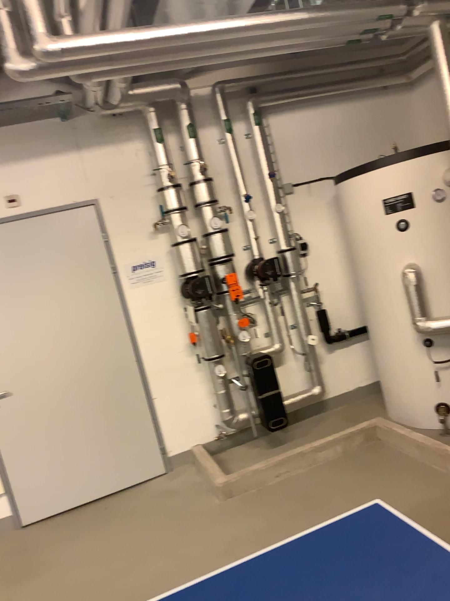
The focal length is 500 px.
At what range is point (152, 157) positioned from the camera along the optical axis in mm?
3980

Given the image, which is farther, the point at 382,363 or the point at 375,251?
the point at 382,363

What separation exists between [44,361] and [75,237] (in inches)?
38.0

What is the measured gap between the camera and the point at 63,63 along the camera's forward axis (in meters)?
2.44

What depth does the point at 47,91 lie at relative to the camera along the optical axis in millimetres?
3688

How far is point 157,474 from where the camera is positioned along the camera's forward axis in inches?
156

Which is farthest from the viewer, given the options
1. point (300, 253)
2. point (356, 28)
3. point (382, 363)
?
point (300, 253)

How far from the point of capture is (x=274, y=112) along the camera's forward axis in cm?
428

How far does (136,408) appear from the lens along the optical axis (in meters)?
3.94

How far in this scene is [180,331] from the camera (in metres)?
4.07

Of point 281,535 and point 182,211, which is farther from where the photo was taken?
point 182,211

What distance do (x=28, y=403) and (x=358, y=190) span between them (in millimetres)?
2902

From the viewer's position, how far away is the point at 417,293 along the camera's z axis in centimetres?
344

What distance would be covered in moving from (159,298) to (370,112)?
253 centimetres

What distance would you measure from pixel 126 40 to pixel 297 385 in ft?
9.98

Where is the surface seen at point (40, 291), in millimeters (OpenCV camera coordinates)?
(-1378, -21, 3738)

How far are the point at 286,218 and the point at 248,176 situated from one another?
0.49 m

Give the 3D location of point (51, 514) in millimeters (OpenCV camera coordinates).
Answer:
(-1295, 1652, 3752)

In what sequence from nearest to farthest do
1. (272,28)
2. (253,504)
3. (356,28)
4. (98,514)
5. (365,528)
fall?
1. (365,528)
2. (272,28)
3. (356,28)
4. (253,504)
5. (98,514)

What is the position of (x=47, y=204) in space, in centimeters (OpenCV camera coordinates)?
(-133, -67, 375)

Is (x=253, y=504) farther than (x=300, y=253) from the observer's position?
No

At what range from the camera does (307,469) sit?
3453mm

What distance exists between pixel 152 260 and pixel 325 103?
2.07 metres
